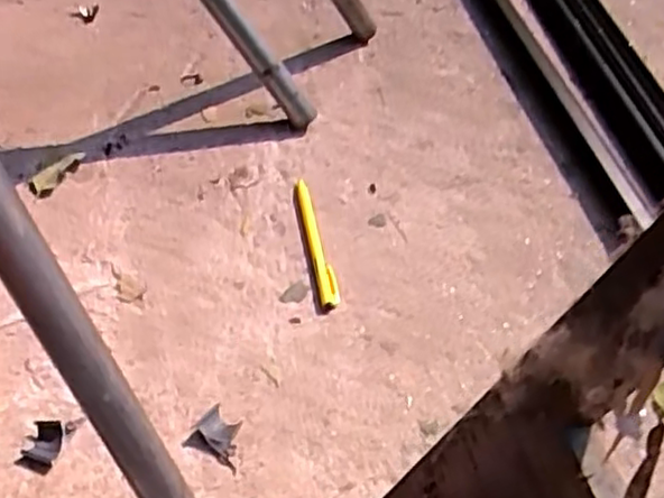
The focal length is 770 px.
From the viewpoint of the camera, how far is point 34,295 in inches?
13.14

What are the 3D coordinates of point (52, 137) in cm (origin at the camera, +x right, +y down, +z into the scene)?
(-23.9, -9.5, 65.5)

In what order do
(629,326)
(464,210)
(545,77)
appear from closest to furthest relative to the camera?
(629,326) → (464,210) → (545,77)

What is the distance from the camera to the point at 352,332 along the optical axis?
563mm

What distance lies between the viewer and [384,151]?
68.3 cm

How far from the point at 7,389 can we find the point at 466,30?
56.2 centimetres

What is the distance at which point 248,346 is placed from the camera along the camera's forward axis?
1.798 feet

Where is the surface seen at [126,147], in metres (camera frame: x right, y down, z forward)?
(-0.176, -0.087, 0.659)

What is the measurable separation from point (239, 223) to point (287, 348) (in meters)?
0.121

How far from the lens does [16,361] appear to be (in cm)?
52.2

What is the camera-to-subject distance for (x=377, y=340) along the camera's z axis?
0.561 meters

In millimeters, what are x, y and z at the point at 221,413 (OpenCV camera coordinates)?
(-73, 109, 509)

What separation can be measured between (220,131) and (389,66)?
18.7 cm

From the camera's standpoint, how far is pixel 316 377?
536mm

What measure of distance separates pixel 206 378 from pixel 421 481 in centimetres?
24.4

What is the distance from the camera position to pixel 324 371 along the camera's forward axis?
53.8cm

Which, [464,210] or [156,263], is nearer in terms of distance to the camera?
[156,263]

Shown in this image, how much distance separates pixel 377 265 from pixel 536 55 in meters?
0.328

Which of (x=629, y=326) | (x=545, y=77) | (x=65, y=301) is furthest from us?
(x=545, y=77)

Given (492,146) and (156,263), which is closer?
(156,263)

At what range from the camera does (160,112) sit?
68.8 cm

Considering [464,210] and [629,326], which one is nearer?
[629,326]

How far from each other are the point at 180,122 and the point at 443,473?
46.2cm
